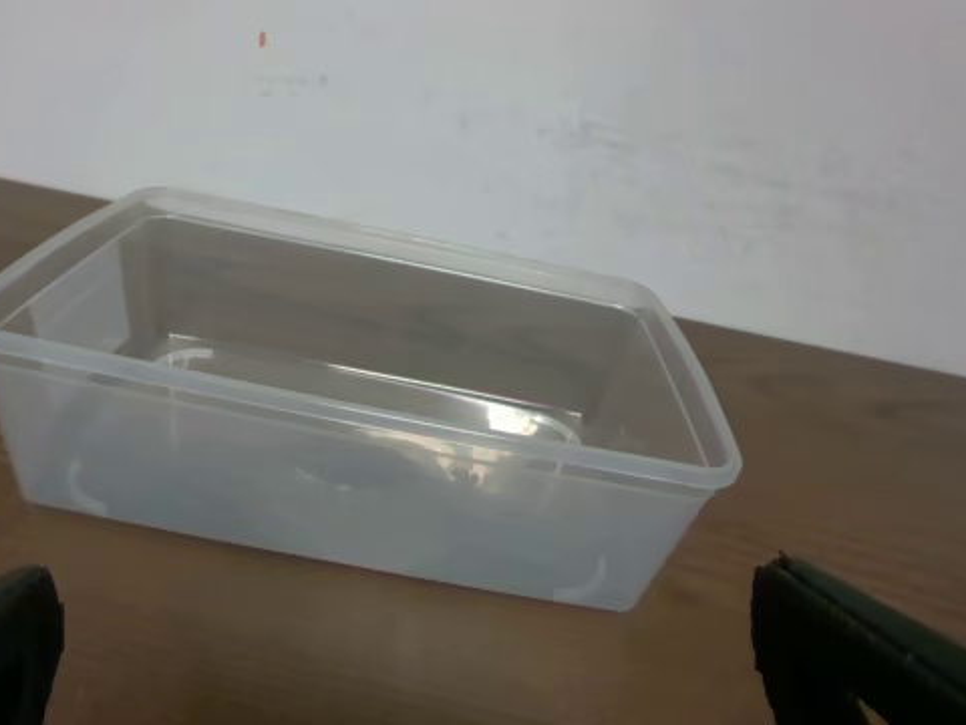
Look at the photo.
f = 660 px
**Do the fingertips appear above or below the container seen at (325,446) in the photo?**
below

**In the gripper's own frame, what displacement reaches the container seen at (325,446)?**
left 41 mm, down 70 mm, forward 147 mm

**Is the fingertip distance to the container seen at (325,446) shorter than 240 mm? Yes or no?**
yes

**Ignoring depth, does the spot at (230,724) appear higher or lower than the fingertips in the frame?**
lower

